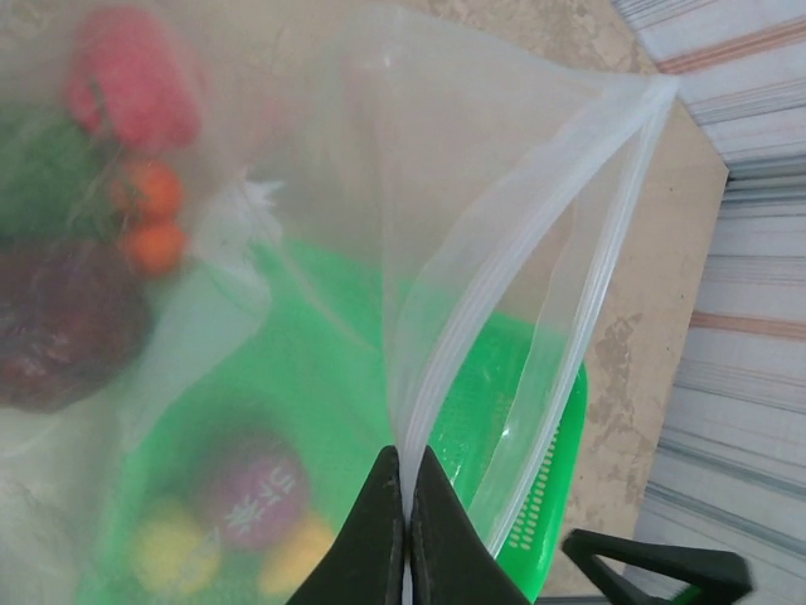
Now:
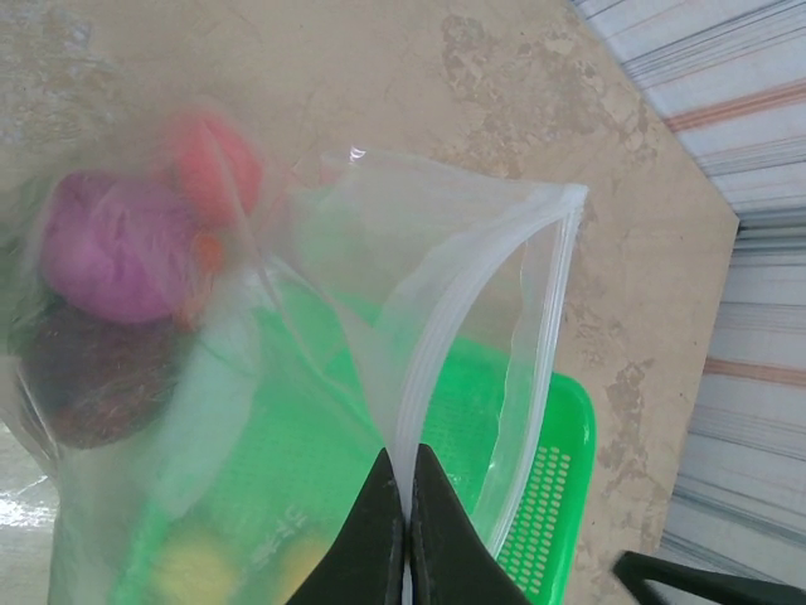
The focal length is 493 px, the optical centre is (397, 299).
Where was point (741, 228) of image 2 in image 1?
[730, 179]
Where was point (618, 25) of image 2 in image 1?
out of view
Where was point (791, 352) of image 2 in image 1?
[776, 303]
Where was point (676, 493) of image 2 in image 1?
[661, 445]
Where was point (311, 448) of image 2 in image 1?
[294, 414]
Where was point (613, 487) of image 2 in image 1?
[601, 441]
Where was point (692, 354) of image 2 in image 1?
[679, 308]
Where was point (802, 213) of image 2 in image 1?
[793, 162]
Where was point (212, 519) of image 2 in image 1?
[192, 492]
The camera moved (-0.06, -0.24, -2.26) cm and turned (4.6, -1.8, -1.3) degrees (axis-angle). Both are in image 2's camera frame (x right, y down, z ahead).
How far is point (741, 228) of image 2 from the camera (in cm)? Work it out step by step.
Same point in image 1: (730, 179)
Lens distortion: small
With the camera's turn undone = (730, 179) rotated by (-4.6, 1.8, 1.3) degrees = (750, 226)
Shift in x = 750 - 741 = 9 px, too small to triangulate
Depth by eye ≈ 86.4 cm
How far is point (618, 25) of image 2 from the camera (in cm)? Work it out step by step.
Same point in image 1: out of view, so can't triangulate
Depth by eye ≈ 60.5 cm
